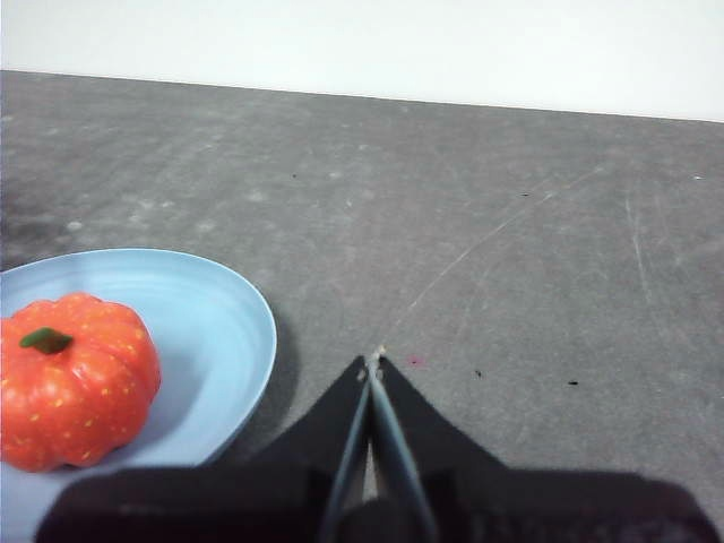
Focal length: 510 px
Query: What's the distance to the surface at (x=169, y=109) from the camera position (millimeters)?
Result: Close to 649 millimeters.
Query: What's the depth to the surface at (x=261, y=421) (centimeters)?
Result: Roughly 25.9 centimeters from the viewpoint.
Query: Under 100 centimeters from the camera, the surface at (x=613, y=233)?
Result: Yes
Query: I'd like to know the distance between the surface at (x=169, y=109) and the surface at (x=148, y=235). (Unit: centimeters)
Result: It's about 31.9 centimeters.
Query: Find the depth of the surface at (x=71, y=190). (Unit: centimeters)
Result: Close to 45.5 centimeters.
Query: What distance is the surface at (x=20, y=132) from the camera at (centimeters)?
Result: 56.0 centimeters.
